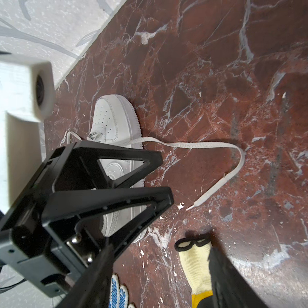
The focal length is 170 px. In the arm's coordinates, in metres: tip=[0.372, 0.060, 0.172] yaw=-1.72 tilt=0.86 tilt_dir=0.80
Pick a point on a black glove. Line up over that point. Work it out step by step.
Black glove: pixel (196, 263)
Where the gripper would land: (248, 197)
Offset right in the picture ≈ -0.067 m
Offset up in the picture ≈ -0.099 m
Picture right, in the arm's axes = (cos(yaw), sin(yaw)) = (cos(-1.72), sin(-1.72)) = (-0.149, -0.989)
Picture up, in the arm's axes = (-sin(yaw), cos(yaw)) = (0.989, -0.149)
Move = offset right * picture right + offset up * picture up = -0.067 * (-0.149, -0.989) + (-0.099) * (0.989, -0.149) = (-0.088, 0.081) m
Target = tip + move = (0.372, 0.060) + (-0.088, 0.081) = (0.284, 0.141) m
Distance to move = sqrt((-0.088)^2 + 0.081^2) = 0.120 m
Lined up already (within 0.02 m)? 0.120 >= 0.02, so no
